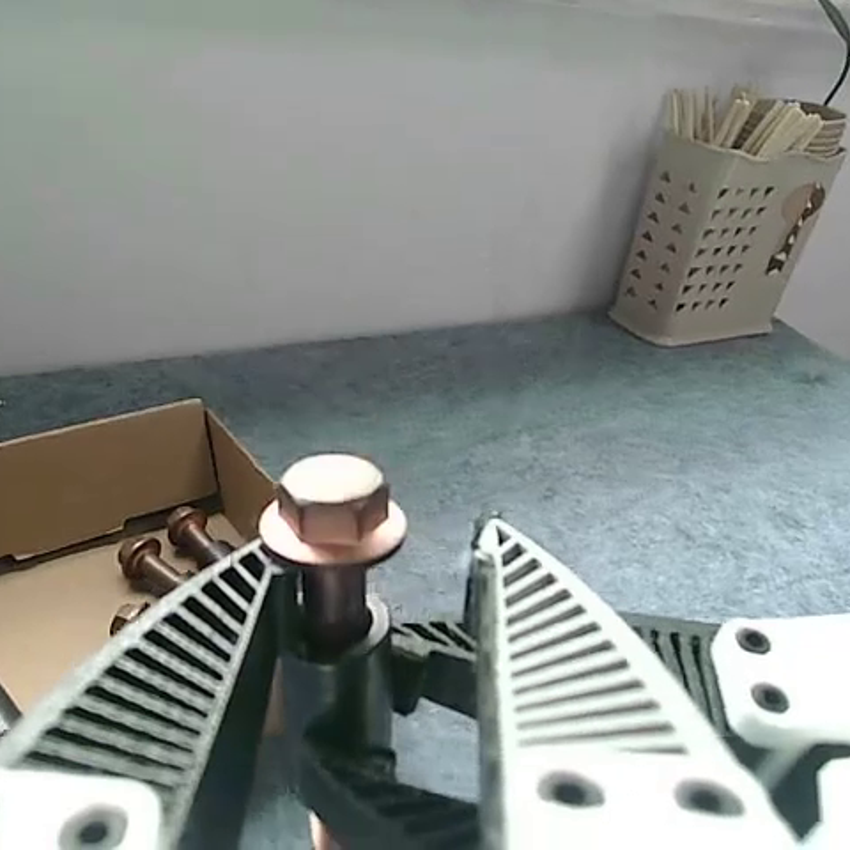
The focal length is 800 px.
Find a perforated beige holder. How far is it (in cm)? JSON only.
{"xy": [726, 216], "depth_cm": 59.8}
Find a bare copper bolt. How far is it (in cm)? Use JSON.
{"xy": [188, 535], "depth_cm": 37.0}
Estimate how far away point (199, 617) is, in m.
0.109
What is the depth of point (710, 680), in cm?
12.7
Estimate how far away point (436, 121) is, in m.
0.537
